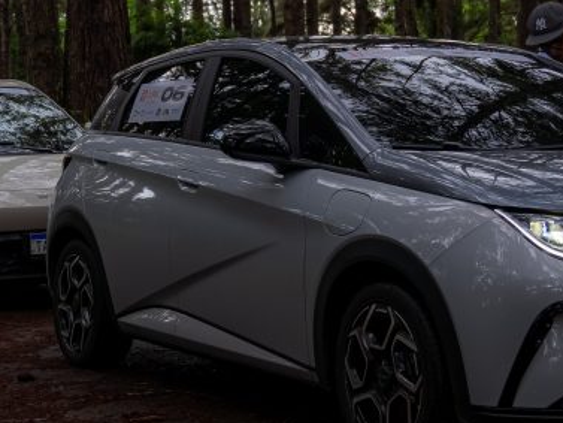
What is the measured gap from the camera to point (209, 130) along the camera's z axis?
21.9 ft

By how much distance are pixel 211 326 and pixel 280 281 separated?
69 cm

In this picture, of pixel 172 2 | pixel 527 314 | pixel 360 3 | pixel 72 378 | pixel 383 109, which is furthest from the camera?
pixel 360 3

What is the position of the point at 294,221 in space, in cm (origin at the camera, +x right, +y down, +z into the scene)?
(5, 4, 576)

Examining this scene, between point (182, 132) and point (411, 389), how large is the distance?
2243mm

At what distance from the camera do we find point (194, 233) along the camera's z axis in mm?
6480

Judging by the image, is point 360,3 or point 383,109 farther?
point 360,3

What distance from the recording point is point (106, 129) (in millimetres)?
7787

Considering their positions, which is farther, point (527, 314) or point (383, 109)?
point (383, 109)

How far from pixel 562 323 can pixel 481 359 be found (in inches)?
12.1

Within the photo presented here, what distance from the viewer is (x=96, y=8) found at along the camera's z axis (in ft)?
42.3

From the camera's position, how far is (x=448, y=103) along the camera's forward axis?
599 cm

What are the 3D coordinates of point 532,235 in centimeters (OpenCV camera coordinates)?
(87, 8, 480)

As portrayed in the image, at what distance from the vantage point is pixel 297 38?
6.62 m

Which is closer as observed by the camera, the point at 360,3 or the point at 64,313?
the point at 64,313

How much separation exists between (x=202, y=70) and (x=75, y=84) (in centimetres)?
644

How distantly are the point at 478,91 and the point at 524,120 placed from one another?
0.92 feet

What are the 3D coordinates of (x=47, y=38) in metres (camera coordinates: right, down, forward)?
(-2.62, -1.94, 14.91)

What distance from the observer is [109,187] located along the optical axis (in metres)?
7.34

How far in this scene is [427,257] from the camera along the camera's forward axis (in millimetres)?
4986

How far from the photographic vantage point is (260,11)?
54582 mm

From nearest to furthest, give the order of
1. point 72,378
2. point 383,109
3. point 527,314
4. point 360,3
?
point 527,314 < point 383,109 < point 72,378 < point 360,3

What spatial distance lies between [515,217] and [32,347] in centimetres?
452
